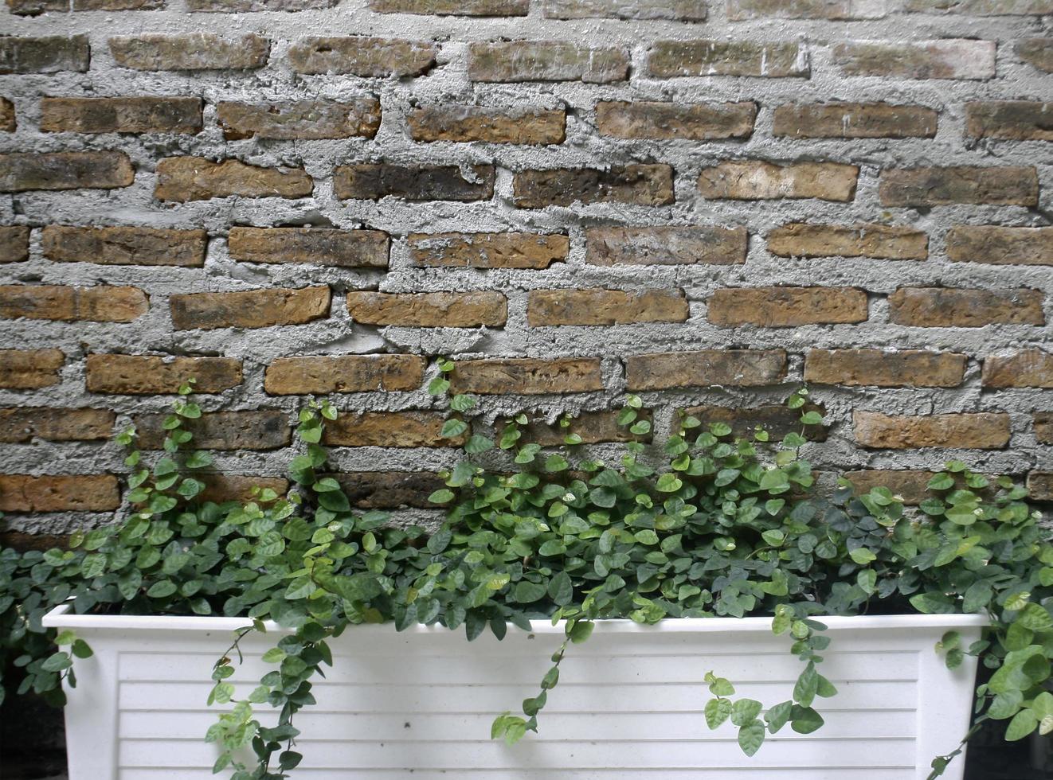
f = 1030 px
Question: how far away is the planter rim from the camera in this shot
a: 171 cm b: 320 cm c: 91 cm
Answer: c

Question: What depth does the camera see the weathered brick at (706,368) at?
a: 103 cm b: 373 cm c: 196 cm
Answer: a

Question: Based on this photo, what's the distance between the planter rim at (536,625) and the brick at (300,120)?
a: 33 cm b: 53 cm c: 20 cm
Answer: b

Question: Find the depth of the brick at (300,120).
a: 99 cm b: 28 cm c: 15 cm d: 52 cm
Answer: a

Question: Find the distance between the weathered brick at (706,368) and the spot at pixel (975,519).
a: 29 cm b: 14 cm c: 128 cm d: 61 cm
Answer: a

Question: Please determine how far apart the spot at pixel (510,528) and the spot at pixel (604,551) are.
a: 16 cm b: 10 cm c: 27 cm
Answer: b

